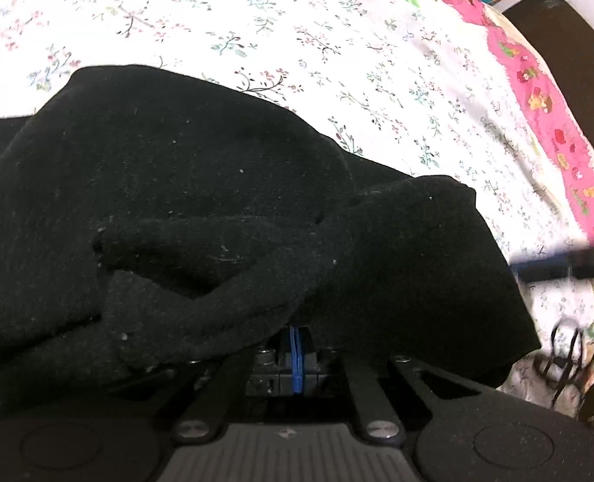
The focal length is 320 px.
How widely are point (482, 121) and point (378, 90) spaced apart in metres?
0.269

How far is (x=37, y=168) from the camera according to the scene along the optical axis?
0.096 m

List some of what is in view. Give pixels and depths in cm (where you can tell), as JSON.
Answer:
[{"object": "floral bedsheet", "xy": [267, 32], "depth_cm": 24.3}, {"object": "black pants", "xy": [180, 200]}]

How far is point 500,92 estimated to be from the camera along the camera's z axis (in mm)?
538

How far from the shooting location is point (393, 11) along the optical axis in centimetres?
40.1

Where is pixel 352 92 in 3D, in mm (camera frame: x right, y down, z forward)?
(51, -136, 268)

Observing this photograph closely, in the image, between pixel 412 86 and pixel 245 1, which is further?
pixel 412 86

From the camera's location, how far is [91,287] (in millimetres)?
102

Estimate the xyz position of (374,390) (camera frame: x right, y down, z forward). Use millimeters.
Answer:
(19, 37, 72)

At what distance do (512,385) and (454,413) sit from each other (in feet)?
0.861

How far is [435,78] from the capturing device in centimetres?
40.6

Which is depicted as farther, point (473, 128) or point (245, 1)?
point (473, 128)

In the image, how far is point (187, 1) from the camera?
0.697ft

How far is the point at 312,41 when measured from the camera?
27.0 cm

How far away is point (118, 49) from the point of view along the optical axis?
165 millimetres

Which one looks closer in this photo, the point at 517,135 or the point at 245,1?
the point at 245,1

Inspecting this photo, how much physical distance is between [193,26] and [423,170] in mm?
234

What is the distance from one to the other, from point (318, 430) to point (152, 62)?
0.220 metres
